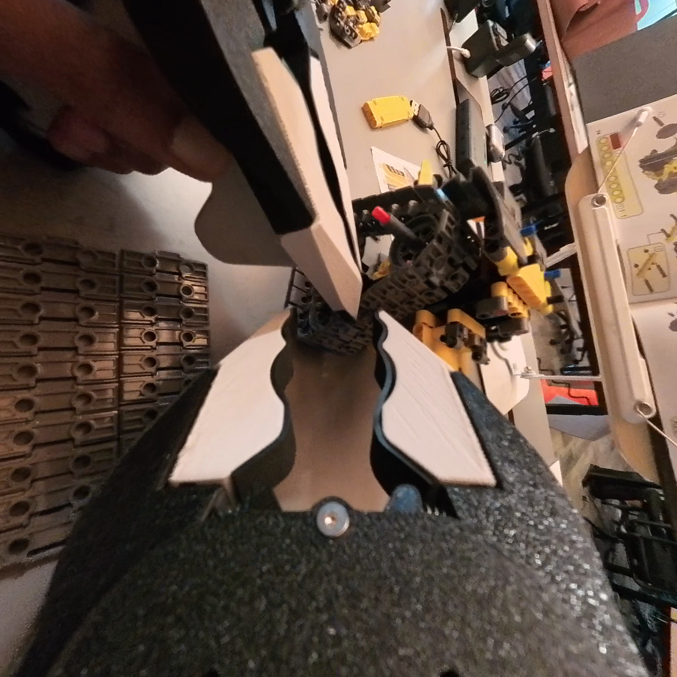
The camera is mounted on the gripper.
**Determine whether point (278, 236) is positioned at a distance of less than 190 mm from the camera.
[a] Yes
[b] No**
a

**State how much farther from the camera point (516, 258) is than point (400, 656).
[a] 93 mm
[b] 45 mm**
a

**If I'm looking through this camera, how far away is point (552, 268)?
[a] 7387 mm
[b] 1893 mm
[c] 3739 mm
[d] 958 mm**
b

**What is the direct line distance between point (356, 85) and point (278, 236)?
[a] 293 mm
[b] 578 mm
[c] 149 mm
[d] 76 mm**
a

**In this image, is point (642, 552) over 1000 mm away from the camera?
[a] Yes
[b] No**
a

